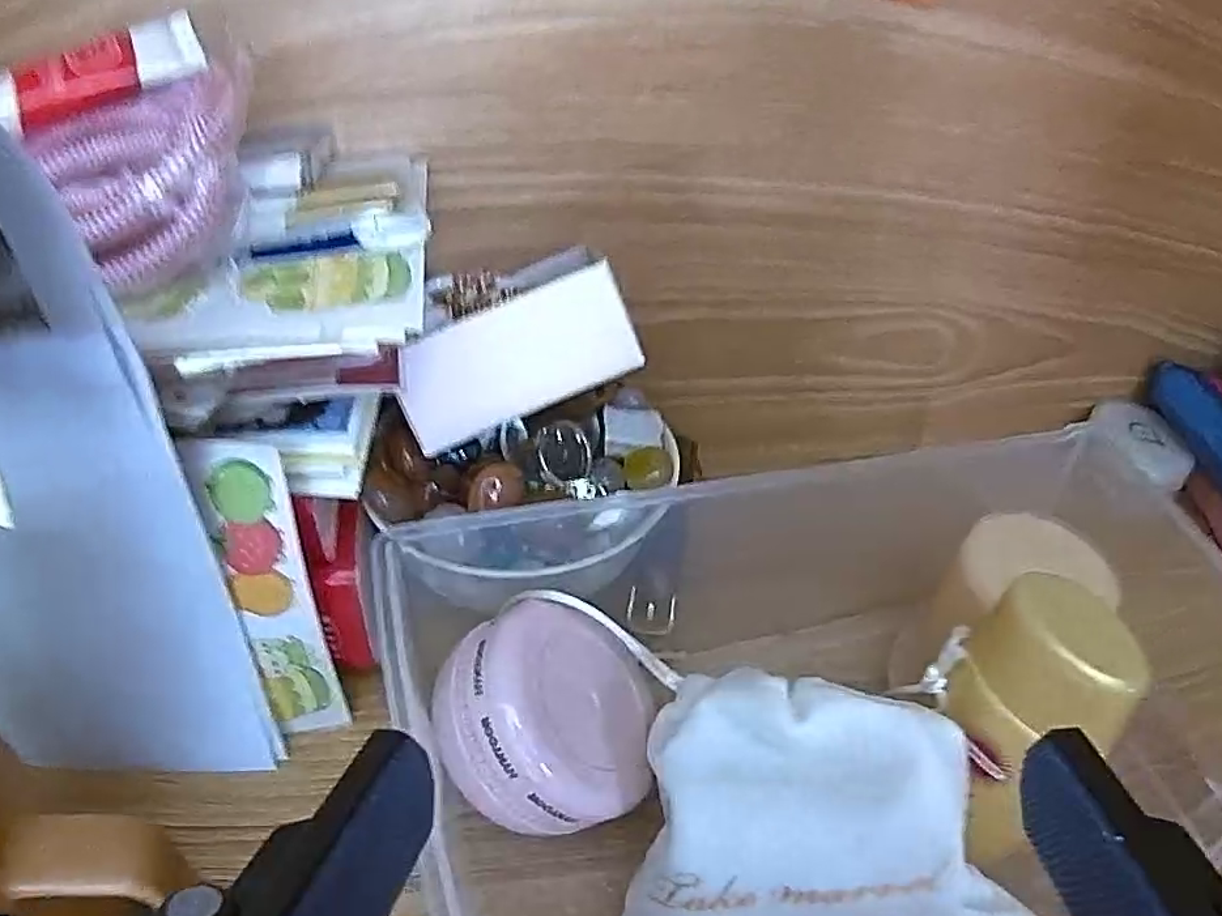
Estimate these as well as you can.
<question>Where in the image can you see a white pouch?</question>
<answer>(808, 878)</answer>
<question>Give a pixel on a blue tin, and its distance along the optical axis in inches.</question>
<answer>I can't find the blue tin in this picture.</answer>
<question>Do you know how wide the pink round tin is?</question>
<answer>That'd be about 2.4 inches.</answer>
